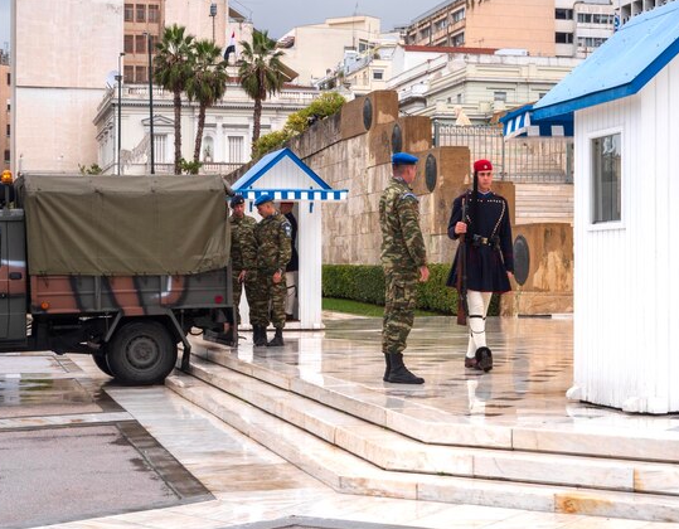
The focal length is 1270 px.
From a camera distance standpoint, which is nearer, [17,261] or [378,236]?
[17,261]

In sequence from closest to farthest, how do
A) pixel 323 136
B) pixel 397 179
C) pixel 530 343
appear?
pixel 397 179 < pixel 530 343 < pixel 323 136

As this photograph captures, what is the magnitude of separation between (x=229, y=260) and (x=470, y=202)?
442cm

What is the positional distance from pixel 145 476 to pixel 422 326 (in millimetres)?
12853

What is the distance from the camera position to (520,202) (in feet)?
99.0

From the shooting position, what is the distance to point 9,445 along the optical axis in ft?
36.5

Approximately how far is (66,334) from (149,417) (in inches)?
113

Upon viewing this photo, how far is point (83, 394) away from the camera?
1495 cm

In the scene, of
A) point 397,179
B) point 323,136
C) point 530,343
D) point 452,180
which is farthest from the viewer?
point 323,136

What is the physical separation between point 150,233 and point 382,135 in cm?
1434

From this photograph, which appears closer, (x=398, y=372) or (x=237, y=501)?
(x=237, y=501)

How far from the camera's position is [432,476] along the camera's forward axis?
8.53 m

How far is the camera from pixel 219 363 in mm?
16319

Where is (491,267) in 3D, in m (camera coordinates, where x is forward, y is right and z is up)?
(12.38, 1.49, -0.03)

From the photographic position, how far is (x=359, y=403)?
10.3 metres

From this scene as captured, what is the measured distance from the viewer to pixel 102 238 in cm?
1536

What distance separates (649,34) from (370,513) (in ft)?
14.1

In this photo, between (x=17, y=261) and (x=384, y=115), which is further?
(x=384, y=115)

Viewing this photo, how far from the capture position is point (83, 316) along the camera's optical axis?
15.4 m

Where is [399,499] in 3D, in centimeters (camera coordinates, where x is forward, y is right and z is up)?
(836, 40, -155)

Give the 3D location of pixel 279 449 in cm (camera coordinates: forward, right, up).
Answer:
(1039, -49, -151)

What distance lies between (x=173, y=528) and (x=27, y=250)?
7888mm

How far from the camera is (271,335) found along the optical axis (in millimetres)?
19797
